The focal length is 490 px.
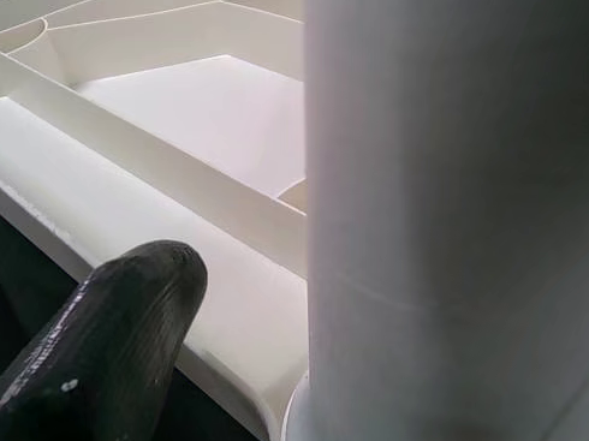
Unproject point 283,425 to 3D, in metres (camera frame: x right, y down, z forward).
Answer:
(-0.002, 0.038, 0.090)

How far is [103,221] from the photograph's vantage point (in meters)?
0.16

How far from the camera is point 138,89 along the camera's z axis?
9.54 inches

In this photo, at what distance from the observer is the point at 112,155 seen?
0.19 meters

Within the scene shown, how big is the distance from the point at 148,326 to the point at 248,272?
0.07 meters

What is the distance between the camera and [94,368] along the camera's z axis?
62 mm

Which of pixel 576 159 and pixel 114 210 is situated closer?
pixel 576 159

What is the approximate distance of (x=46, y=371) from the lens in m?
0.06

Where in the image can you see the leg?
[487, 183]

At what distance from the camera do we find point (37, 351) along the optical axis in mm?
65

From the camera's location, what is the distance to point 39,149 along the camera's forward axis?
0.20m

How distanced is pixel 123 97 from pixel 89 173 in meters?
0.07

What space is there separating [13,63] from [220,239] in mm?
138

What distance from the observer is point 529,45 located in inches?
2.41

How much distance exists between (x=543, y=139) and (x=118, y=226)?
0.451 feet

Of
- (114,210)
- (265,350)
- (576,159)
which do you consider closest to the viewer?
(576,159)

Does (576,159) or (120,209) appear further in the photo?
(120,209)

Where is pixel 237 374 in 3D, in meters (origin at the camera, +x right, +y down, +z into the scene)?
(-0.012, 0.034, 0.108)
